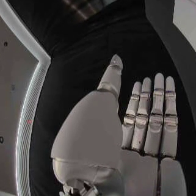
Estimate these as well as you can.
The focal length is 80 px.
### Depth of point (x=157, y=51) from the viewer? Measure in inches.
25.2 in

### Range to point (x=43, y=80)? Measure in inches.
57.6 in

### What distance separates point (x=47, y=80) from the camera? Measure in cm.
138.9 cm

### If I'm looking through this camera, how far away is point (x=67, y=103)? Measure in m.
0.952 m

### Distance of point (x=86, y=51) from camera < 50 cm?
no

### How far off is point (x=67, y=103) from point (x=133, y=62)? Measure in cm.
79.4 cm

